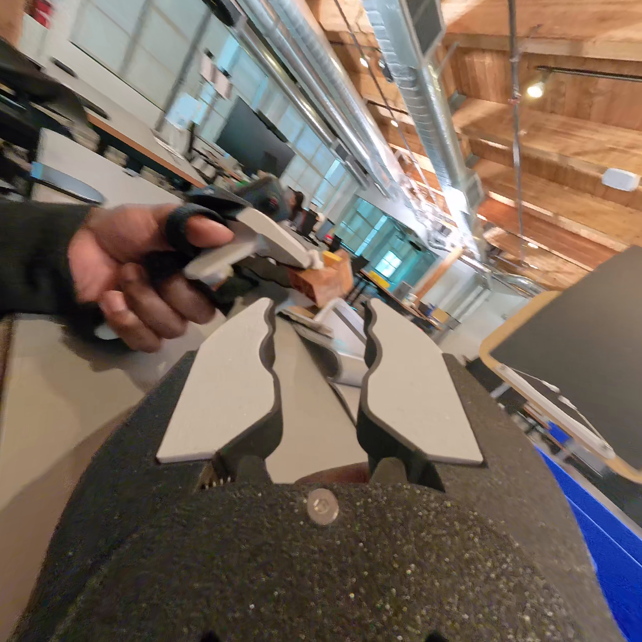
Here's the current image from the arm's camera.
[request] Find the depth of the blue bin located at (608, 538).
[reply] 35 cm.
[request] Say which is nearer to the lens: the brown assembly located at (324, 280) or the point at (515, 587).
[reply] The point at (515, 587).
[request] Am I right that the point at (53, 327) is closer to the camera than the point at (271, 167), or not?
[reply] Yes.
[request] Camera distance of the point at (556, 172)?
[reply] 372 cm.
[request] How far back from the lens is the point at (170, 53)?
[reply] 468 cm.
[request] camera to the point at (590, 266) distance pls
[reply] 443 cm.
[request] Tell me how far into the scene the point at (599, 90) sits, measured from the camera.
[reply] 251 cm.
